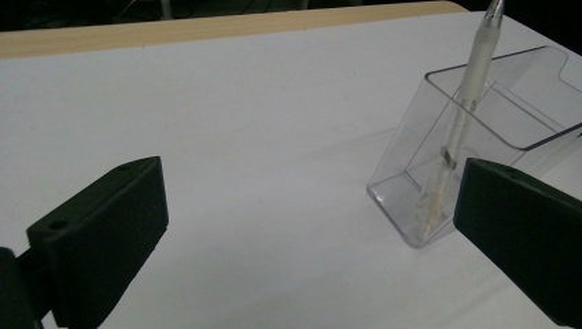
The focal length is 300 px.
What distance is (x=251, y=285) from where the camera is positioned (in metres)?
0.18

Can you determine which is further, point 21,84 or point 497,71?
point 21,84

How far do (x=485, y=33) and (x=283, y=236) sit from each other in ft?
0.54

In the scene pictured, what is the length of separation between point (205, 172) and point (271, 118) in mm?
82

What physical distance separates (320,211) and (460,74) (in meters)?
0.12

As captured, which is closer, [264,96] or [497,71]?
[497,71]

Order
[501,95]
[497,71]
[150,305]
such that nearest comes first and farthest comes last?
[150,305], [497,71], [501,95]

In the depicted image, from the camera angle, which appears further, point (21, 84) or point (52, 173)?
point (21, 84)

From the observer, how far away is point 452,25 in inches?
18.22

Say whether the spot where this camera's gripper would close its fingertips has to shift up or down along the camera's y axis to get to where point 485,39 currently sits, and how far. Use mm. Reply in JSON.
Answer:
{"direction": "up", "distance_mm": 73}

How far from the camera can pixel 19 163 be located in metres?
0.21

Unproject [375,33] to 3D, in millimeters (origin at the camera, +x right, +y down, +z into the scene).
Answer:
(119, -181, 410)

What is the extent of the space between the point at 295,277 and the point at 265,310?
0.03 metres

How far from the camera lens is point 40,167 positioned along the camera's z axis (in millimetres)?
209

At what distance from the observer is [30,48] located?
1.077 feet

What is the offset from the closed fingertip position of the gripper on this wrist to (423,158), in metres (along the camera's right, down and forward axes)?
(0.071, -0.010, 0.068)

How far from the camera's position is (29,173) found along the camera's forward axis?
0.20m

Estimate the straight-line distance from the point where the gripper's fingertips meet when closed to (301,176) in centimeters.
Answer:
12.3

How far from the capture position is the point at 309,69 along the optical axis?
13.10 inches

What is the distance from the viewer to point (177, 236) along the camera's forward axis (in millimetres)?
191

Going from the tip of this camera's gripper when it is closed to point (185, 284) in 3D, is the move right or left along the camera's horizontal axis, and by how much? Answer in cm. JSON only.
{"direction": "left", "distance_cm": 7.1}

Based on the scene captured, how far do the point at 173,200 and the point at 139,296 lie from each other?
0.06 meters

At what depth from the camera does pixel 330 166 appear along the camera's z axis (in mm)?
245

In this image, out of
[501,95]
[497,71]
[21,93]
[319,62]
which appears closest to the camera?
[497,71]

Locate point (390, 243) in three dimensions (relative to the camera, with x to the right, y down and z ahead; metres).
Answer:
(0.070, 0.055, 0.207)

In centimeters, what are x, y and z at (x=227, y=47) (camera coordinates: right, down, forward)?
(-7.2, -13.4, 34.0)

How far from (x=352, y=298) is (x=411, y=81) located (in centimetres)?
26.1
